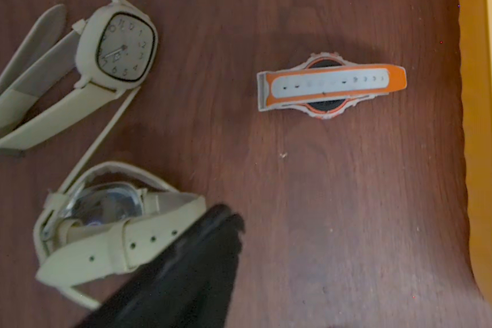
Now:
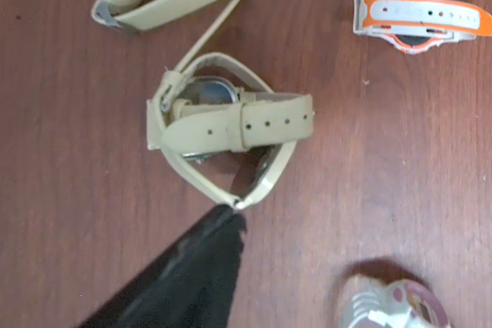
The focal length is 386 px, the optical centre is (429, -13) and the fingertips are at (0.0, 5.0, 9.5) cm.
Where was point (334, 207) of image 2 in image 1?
[260, 290]
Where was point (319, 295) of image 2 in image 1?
out of view
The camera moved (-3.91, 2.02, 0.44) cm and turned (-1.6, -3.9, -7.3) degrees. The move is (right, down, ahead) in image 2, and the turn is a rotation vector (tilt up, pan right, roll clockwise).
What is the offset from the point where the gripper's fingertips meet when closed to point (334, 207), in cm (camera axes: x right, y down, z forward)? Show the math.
In image 1: (260, 290)
Lens distortion: small
Corrected for the turn = (260, 290) rotated by (1.6, 3.9, 7.3) degrees = (259, 244)
Parallax in x = 259 - 334 = -75 px
Pixels from centre = 259 - 429 = -170 px
Depth = (focal length * move right - pixels from centre * move ahead) / parallax = (386 * (-3.91) - (-170) * 0.44) / (-75) = (-1509.26 - (-74.8)) / (-75) = -1434.46 / (-75) = 19.1 cm
Right of the camera ≈ -4.7 cm
Down from the camera ≈ 10.1 cm
From the fingertips = (right, down, depth) - fingertips = (-4.7, 10.1, 19.1) - (0.0, 5.0, 9.5) = (-4.7, 5.1, 9.6) cm
Between the fingers? no
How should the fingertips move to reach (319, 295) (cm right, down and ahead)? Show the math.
In image 1: out of view, so can't triangulate
Depth by eye ≈ 18.7 cm
Right of the camera ≈ -5.3 cm
Down from the camera ≈ 14.0 cm
From the fingertips = (right, down, depth) - fingertips = (-5.3, 14.0, 18.7) - (0.0, 5.0, 9.5) = (-5.3, 9.0, 9.2) cm
Between the fingers? no
